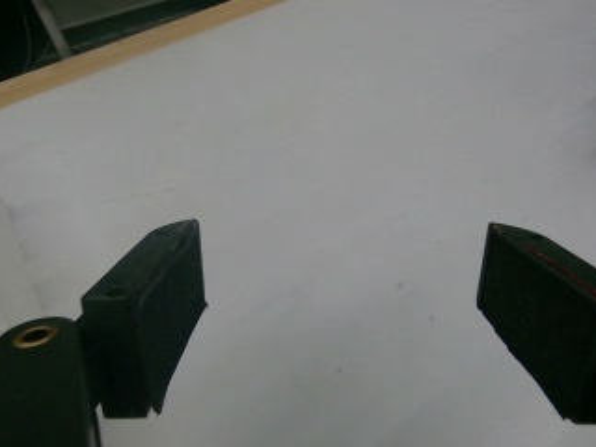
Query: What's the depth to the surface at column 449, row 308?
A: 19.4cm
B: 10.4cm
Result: A
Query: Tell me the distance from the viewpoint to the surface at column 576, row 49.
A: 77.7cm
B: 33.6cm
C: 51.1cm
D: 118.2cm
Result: B
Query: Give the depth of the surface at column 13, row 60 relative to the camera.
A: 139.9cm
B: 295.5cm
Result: A
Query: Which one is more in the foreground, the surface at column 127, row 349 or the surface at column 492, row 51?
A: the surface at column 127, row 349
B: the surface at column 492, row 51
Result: A
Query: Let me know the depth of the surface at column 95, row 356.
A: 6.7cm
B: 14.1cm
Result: A
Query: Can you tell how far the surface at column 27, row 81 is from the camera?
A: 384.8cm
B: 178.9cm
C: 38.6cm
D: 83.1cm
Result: C
